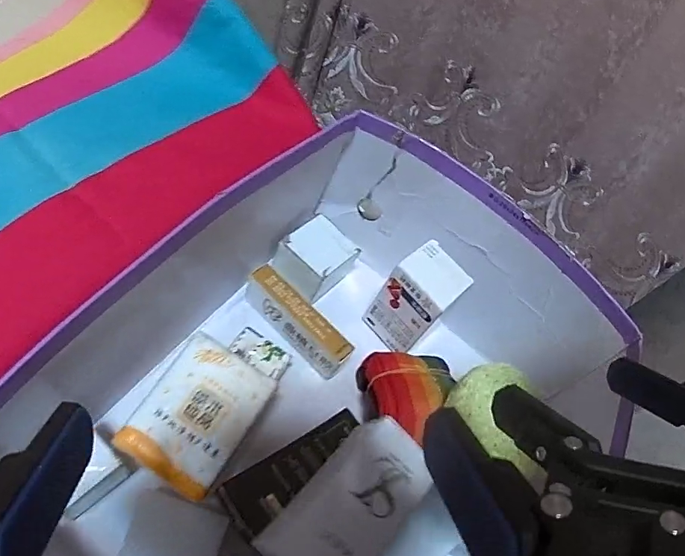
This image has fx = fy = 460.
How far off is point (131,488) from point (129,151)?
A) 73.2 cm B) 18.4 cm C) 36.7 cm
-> B
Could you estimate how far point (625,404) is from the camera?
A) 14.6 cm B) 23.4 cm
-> B
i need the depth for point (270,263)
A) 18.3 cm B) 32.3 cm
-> B
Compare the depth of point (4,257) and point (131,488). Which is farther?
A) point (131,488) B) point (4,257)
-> A
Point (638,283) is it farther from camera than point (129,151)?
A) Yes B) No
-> A
